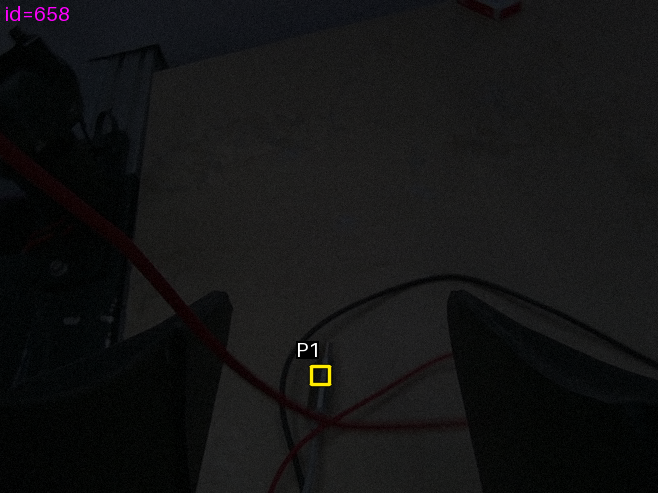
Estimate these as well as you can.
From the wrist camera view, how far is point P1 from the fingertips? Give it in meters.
~0.141 metres

